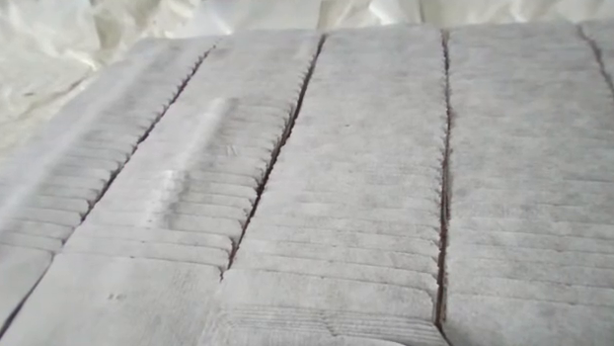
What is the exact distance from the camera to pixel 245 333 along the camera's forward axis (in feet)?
0.627

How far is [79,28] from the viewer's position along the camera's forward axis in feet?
2.309

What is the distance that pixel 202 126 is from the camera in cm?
38.8

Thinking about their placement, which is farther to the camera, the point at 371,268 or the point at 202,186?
the point at 202,186

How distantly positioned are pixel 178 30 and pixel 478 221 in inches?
25.94

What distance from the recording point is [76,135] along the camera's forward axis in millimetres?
417

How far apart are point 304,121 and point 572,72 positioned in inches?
11.77

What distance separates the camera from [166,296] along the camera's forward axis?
23.2 centimetres

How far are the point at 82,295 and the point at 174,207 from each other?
0.119 metres

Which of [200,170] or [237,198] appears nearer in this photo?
[237,198]

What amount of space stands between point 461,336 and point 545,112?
0.301m

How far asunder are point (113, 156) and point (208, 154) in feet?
0.369

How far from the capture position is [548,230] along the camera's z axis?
227mm

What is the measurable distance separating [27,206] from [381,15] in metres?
0.574

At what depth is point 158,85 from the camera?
0.484m

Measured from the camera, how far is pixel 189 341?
203 millimetres

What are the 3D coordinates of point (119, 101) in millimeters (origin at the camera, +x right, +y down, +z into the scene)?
(-241, -115, 467)

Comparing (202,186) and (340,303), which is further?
(202,186)

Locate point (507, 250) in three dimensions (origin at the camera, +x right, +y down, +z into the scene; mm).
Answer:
(150, 75, 218)

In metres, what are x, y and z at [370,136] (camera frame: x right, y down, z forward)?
(0.065, -0.047, 0.339)

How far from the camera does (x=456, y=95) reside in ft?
1.228
